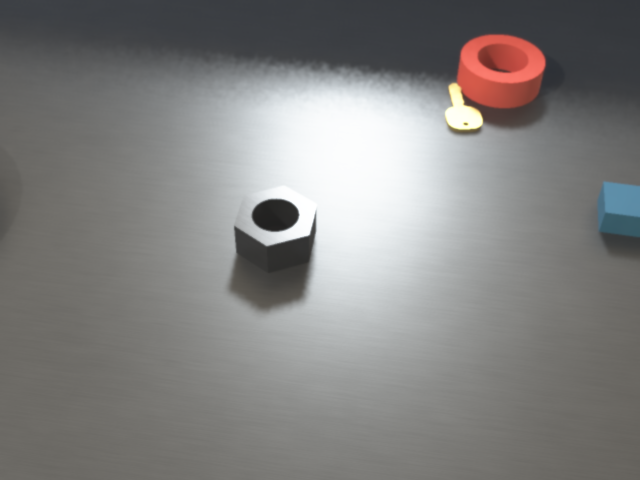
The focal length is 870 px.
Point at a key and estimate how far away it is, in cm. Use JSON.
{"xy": [461, 113], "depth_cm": 53.2}
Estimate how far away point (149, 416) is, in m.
0.38
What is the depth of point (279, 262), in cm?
44.1
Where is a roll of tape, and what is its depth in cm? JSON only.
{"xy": [505, 59], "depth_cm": 56.4}
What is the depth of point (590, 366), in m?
0.41
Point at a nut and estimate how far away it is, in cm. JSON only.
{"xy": [271, 214], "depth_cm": 46.0}
